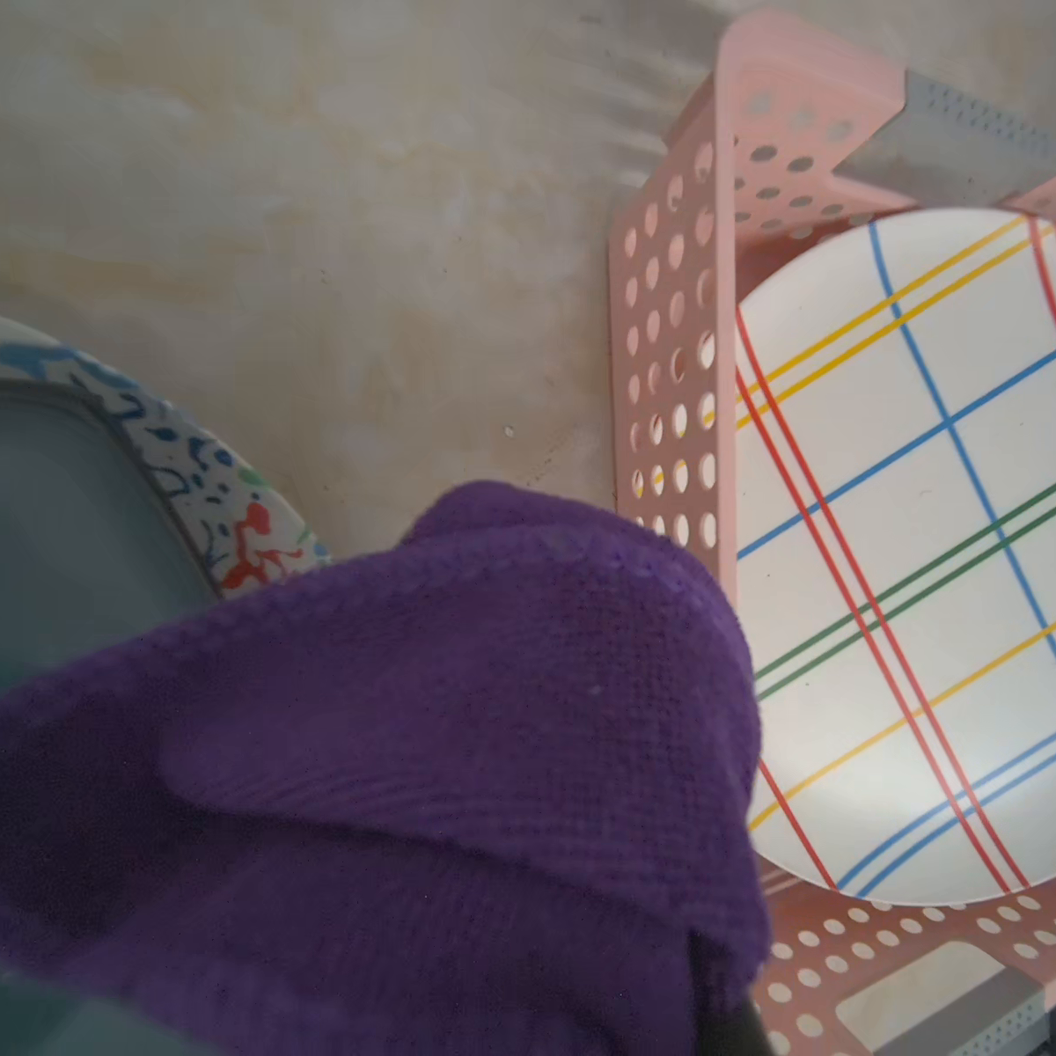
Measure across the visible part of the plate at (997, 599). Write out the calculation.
Actual span: about 25.1 cm
Opposite edges: (996, 211), (1002, 894)
Span in the image = sqrt((1002 - 996)^2 + (894 - 211)^2) = 683 px
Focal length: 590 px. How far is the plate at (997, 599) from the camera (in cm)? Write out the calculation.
Depth = focal length * actual span / span in the image = 590 * 25.1 / 683 = 21.7 cm
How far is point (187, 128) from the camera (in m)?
0.16
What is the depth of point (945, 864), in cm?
24.1
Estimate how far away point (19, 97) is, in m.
0.14
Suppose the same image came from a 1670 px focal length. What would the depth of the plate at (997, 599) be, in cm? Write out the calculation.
Depth = focal length * actual span / span in the image = 1670 * 25.1 / 683 = 61.4 cm
